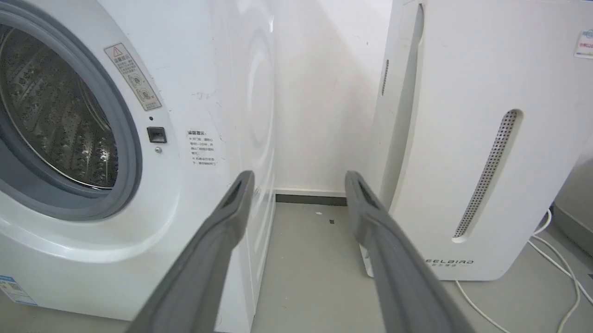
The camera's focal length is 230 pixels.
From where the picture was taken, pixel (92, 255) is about 16.3 inches away.
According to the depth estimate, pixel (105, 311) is 19.4 inches from the camera.
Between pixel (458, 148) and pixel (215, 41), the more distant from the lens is pixel (458, 148).
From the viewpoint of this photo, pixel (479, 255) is 22.5 inches away.
